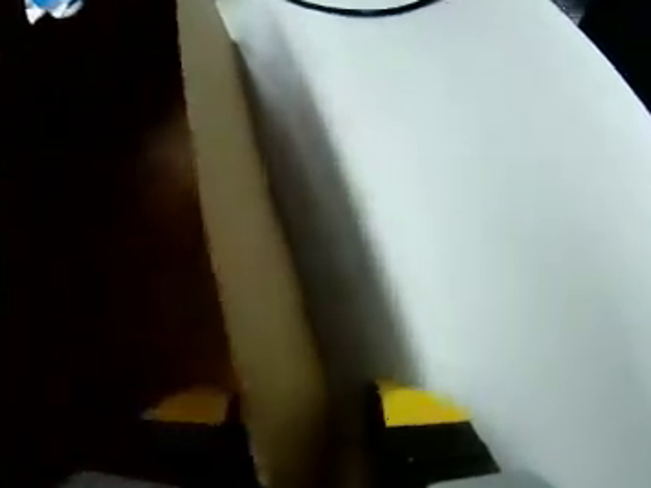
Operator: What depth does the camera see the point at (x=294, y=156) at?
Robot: 18.4 centimetres.
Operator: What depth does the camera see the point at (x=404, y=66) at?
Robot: 18.9 centimetres.
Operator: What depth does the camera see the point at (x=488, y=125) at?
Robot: 16.5 centimetres.
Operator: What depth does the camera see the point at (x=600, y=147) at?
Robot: 14.6 centimetres.
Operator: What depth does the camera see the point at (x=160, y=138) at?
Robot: 20.7 centimetres.
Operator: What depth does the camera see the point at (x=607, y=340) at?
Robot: 11.9 centimetres.
